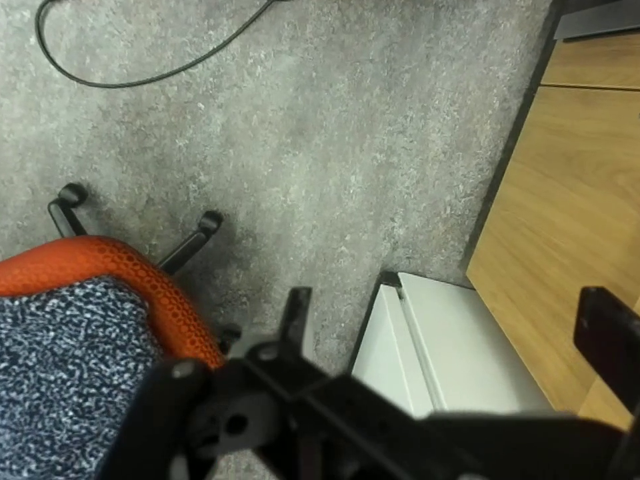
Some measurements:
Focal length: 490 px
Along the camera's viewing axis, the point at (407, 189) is 124 cm out.
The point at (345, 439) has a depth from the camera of 8 cm.
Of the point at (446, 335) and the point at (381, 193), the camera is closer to the point at (446, 335).
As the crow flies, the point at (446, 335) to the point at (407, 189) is 41 cm.
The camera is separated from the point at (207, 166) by 126 cm.
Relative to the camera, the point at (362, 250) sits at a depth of 130 cm.
